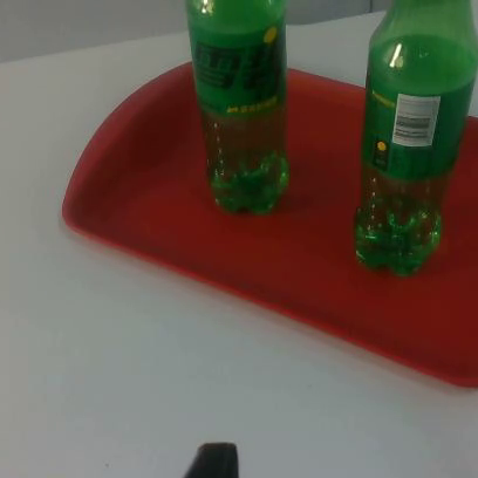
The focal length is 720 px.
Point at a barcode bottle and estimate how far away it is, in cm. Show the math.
Position in the image: (410, 142)
Edge pixels: (363, 131), (460, 139)
Apparent span = √((460 - 363)² + (139 - 131)²) = 97 px
Actual span ≈ 5.7 cm
Depth = focal length · actual span / apparent span = 720 · 5.7 / 97 = 42.3 cm
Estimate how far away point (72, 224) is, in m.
0.538
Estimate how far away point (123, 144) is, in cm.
58.9
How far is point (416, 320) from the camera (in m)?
0.485
